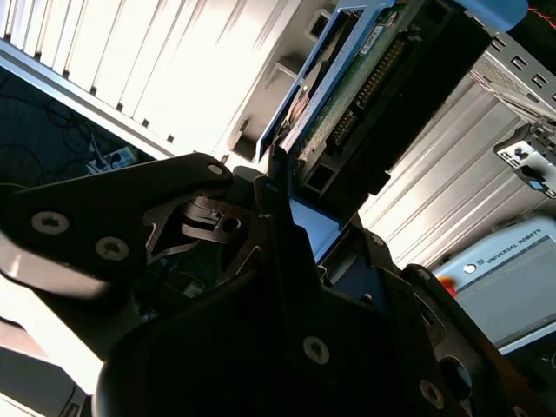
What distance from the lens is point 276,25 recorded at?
403 mm

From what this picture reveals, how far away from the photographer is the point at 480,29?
0.104 meters

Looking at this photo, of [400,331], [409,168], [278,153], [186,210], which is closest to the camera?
[400,331]

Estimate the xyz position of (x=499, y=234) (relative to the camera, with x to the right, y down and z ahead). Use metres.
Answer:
(0.311, 0.040, 0.477)

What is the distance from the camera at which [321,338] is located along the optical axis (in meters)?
0.070

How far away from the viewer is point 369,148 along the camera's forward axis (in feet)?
0.404

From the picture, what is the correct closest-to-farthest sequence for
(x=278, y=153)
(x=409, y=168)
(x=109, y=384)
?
(x=109, y=384)
(x=278, y=153)
(x=409, y=168)

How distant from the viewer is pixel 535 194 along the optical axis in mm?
476

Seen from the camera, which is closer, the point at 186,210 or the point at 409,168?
the point at 186,210

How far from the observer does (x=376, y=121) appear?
11.9 centimetres

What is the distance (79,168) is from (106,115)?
1156mm

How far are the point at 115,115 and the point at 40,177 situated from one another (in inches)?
51.38

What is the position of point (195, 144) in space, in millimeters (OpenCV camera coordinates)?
(-118, -89, 493)

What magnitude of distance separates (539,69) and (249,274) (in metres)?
0.277

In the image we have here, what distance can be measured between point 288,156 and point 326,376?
0.106 meters

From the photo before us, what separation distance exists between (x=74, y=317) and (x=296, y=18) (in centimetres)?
41.4

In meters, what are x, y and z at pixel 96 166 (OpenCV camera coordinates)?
(-0.762, -0.170, 1.444)

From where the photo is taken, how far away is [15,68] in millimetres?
457

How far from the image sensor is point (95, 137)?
1.386 metres

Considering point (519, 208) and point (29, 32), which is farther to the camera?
point (519, 208)

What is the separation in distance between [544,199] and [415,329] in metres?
0.520

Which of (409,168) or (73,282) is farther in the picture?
(409,168)

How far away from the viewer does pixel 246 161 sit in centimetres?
49.6
